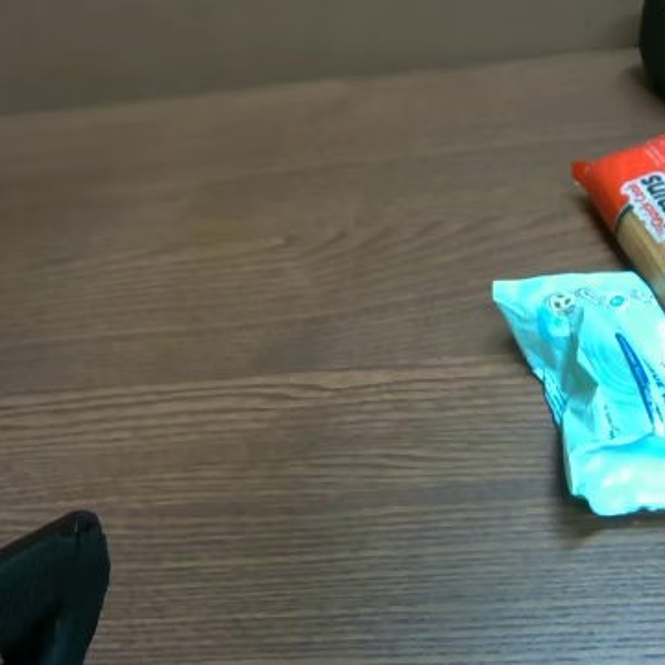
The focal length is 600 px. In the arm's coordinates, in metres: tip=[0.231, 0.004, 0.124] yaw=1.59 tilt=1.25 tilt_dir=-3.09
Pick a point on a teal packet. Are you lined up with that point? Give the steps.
Teal packet: pixel (660, 449)
Going straight down, the gripper lands: below the picture
Offset right in the picture: about 0.089 m
Offset up in the picture: about 0.092 m
Picture right, in the arm's axes = (cos(yaw), sin(yaw)) = (cos(1.59), sin(1.59)) = (-0.019, 1.000)
Picture up, in the arm's axes = (-sin(yaw), cos(yaw)) = (-1.000, -0.019)
Move = offset right * picture right + offset up * picture up = 0.089 * (-0.019, 1.000) + 0.092 * (-1.000, -0.019) = (-0.094, 0.087) m
Target = tip + move = (0.231, 0.004) + (-0.094, 0.087) = (0.137, 0.091) m
Length of the move = sqrt((-0.094)^2 + 0.087^2) = 0.128 m
Lined up (within 0.02 m)? 0.128 >= 0.02, so no
